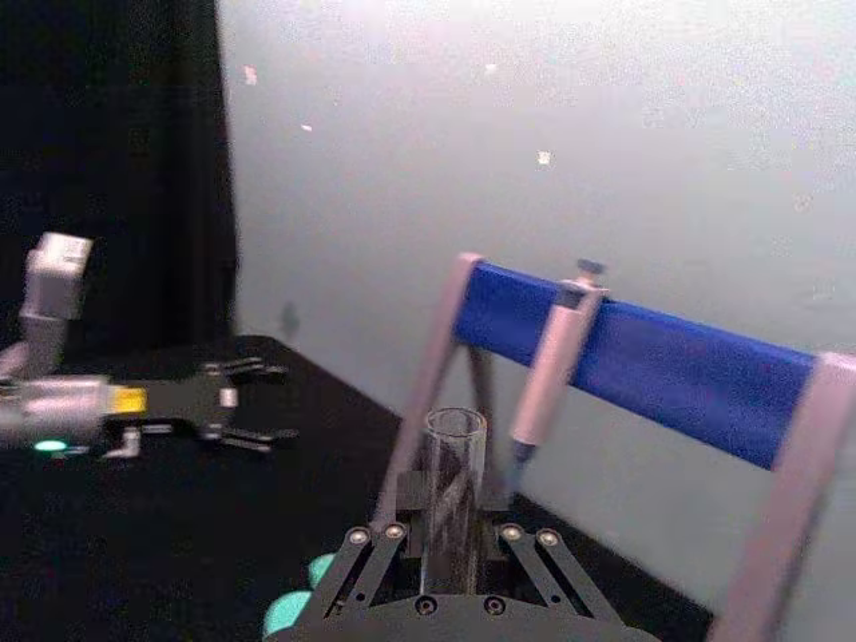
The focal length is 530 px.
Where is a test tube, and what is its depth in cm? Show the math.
Position in the image: (456, 528)
Edges: (428, 500), (477, 501)
Size in pixels = √((477 - 428)² + (501 - 500)²) = 49 px
True size ≈ 1.3 cm
Distance = focal length × true size / size in pixels = 530 × 1.3 / 49 = 14.1 cm
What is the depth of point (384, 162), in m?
0.679
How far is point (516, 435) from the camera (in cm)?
37.6
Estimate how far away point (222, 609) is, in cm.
41.3
